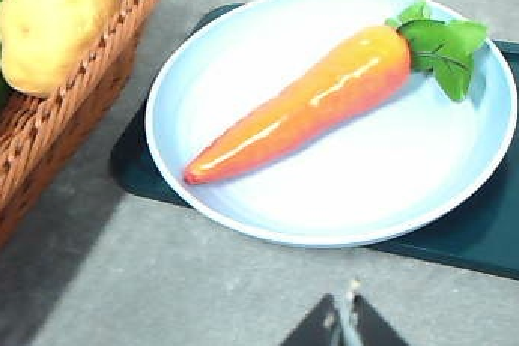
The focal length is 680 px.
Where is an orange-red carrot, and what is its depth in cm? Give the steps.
Pixel: (367, 66)
Opposite edges: (218, 180), (406, 39)
Size in the image = sqrt((406 - 218)^2 + (180 - 39)^2) = 235 px
Physical size ≈ 12.6 cm
Distance from the camera = focal length * physical size / size in the image = 680 * 12.6 / 235 = 36.5 cm
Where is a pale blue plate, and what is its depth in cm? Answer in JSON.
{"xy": [387, 172], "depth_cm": 35.7}
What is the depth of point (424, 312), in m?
0.315
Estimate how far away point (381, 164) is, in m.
0.360
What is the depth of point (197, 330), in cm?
31.6
